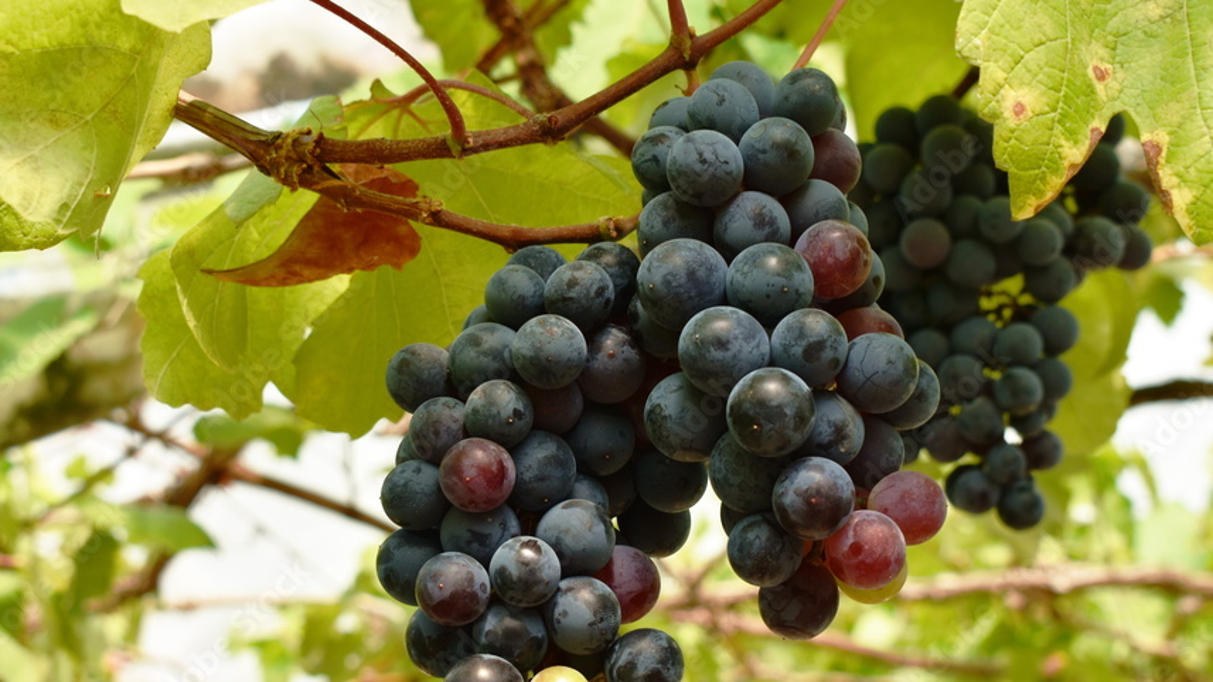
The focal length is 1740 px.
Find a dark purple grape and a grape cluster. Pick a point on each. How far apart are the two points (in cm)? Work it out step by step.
Dark purple grape: at (801, 602), depth ≈ 40.3 cm
Grape cluster: at (648, 442), depth ≈ 43.4 cm
Gap across the image ≈ 5.0 cm
Depth gap = 43.4 − 40.3 = 3.1 cm
Straight-line distance = √(gap across the image² + depth gap²) = √(5.0² + 3.1²) = 5.9 cm
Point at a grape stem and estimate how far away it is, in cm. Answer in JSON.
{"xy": [401, 54], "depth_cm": 45.3}
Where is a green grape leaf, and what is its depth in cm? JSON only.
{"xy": [60, 99], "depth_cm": 43.9}
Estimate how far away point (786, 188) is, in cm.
42.2
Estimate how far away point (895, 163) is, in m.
0.551
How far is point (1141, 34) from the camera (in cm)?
43.2
